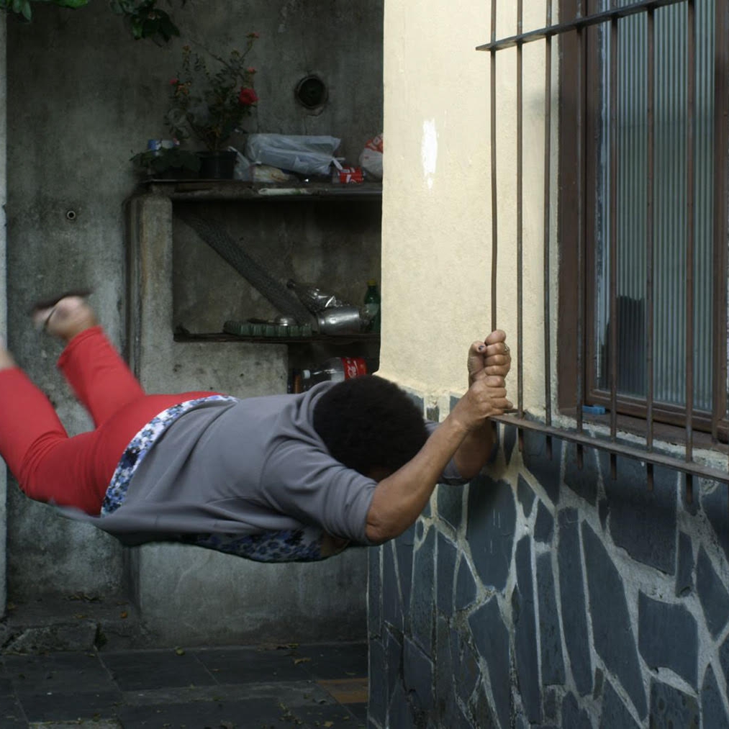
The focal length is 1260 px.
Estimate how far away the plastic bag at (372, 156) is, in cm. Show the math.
Opposite edges: (380, 134), (380, 180)
Real size ~ 27.0 cm
Apparent size = 180 - 134 = 46 px
Depth = focal length * real size / apparent size = 1260 * 27.0 / 46 = 739.6 cm
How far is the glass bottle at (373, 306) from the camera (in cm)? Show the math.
Opposite edges: (372, 280), (371, 332)
Real size ~ 31.1 cm
Apparent size = sqrt((372 - 371)**2 + (332 - 280)**2) = 52 px
Depth = focal length * real size / apparent size = 1260 * 31.1 / 52 = 753.6 cm
